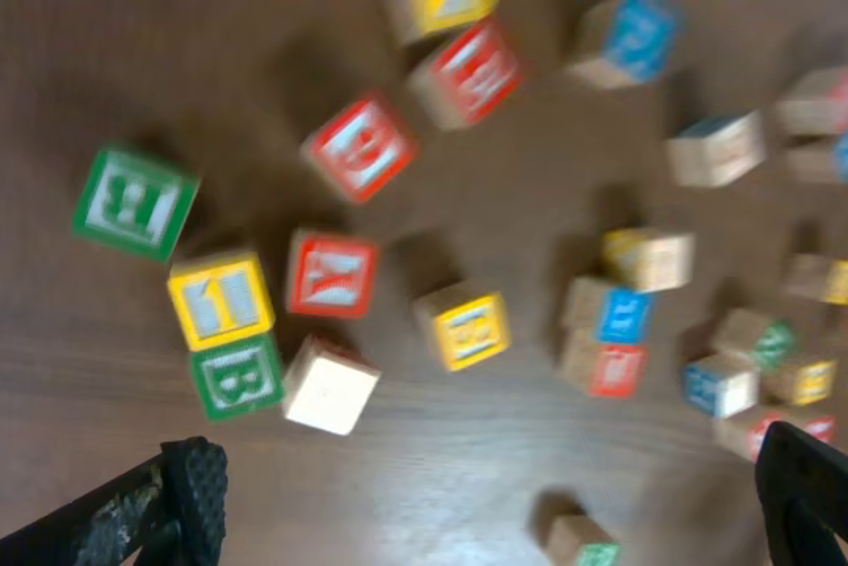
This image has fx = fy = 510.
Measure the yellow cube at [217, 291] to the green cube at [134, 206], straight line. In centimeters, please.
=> ~4.0 cm.
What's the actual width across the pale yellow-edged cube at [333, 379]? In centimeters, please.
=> ~3.7 cm.
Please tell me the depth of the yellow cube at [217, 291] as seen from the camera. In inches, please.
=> ~7.6 in.
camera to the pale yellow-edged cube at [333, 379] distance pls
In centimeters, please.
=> ~21.9 cm.
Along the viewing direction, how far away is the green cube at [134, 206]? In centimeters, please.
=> ~17.5 cm.
